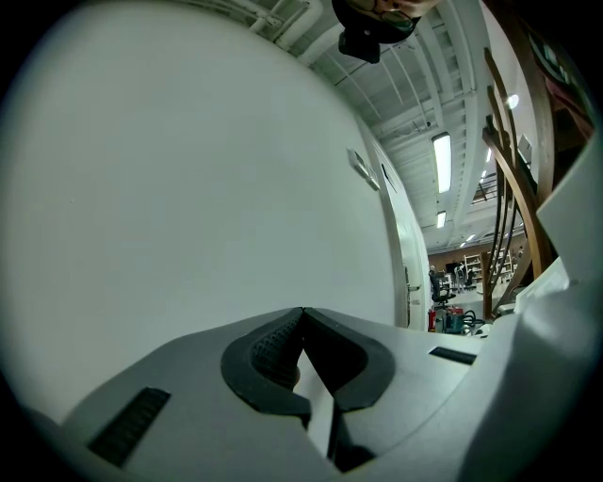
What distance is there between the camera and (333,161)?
1.102ft

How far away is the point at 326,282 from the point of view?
223 millimetres

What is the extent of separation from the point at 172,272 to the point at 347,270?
0.268 meters

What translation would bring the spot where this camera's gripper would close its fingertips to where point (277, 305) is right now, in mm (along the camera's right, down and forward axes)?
(-36, 23, 48)

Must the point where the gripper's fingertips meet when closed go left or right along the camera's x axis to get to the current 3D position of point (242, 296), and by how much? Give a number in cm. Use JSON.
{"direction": "left", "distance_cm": 6.8}

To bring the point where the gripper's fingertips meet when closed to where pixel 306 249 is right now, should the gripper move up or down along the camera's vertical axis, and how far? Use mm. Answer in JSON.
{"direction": "up", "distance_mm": 41}

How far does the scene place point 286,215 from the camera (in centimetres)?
19.7

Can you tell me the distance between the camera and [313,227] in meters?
0.228

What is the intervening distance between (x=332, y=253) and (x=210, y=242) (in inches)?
7.47

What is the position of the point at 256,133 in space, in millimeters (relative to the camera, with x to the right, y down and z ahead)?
(-71, -172, 189)

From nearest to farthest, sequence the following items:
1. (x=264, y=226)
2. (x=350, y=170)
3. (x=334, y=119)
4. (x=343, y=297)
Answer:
(x=264, y=226)
(x=343, y=297)
(x=350, y=170)
(x=334, y=119)

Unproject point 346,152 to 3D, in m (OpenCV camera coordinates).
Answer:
(0.151, -0.298, 0.425)

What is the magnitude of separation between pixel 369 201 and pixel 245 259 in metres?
0.459

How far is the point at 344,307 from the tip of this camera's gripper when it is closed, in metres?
0.165

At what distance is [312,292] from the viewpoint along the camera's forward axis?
198 mm

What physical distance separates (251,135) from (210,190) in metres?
0.120

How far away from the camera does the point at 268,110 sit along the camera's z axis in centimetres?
22.0

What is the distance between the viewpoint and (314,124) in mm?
325

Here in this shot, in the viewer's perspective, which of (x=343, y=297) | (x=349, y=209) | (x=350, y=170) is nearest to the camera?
(x=343, y=297)

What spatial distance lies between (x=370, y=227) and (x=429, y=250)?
399.1 centimetres

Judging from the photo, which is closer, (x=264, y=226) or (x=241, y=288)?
(x=241, y=288)

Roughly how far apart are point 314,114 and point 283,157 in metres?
0.287

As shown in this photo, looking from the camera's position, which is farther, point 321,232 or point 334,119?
point 334,119

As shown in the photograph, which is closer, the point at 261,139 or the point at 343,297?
the point at 261,139

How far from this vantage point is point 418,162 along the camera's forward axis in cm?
171.0

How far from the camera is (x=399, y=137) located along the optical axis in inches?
49.88

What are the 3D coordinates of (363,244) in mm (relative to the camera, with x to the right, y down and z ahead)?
(156, 9, 344)
